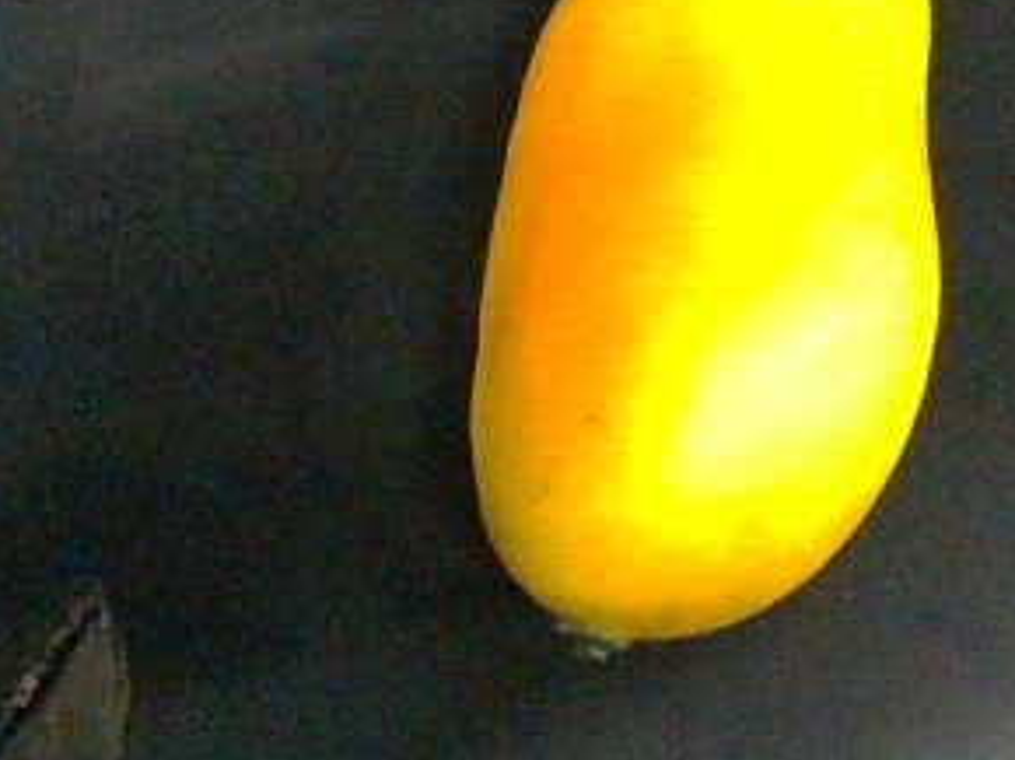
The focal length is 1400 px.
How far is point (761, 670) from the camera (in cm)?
19.7
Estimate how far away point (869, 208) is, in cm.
17.3
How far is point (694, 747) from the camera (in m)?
0.194
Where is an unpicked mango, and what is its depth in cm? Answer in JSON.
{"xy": [715, 250], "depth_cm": 16.7}
